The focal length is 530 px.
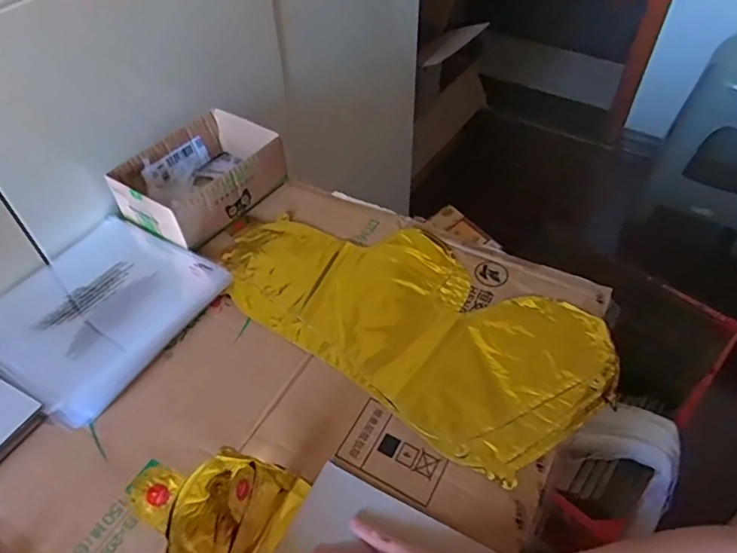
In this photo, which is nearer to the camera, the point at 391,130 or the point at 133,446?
the point at 133,446

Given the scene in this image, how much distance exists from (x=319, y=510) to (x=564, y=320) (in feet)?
1.061

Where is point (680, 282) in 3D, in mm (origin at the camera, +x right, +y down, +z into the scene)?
(1211, 22, 2079)

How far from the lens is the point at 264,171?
67.8cm

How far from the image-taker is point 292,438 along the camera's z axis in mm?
491

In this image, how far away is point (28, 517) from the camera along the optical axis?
17.56 inches

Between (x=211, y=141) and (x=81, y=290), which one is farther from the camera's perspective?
(x=211, y=141)

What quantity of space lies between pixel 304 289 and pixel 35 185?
335 millimetres

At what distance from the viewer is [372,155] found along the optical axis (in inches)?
57.40

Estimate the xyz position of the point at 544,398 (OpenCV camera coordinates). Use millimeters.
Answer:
(171, 118, 520)

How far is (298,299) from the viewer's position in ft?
1.964

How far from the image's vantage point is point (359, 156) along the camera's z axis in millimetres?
1446

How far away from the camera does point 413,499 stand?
45.6cm

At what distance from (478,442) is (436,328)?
13.3 cm

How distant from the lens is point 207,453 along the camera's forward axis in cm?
48.2

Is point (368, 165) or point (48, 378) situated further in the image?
point (368, 165)

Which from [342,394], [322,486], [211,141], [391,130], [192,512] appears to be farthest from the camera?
[391,130]

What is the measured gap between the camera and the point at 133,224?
2.227ft

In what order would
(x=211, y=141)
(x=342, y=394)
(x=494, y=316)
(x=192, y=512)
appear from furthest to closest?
(x=211, y=141) → (x=494, y=316) → (x=342, y=394) → (x=192, y=512)

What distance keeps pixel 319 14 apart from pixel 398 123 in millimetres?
352

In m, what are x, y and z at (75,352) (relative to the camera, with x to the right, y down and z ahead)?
(-0.298, 0.077, 0.544)

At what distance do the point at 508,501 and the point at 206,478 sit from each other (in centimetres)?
24.9

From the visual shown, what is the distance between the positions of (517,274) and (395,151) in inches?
36.62
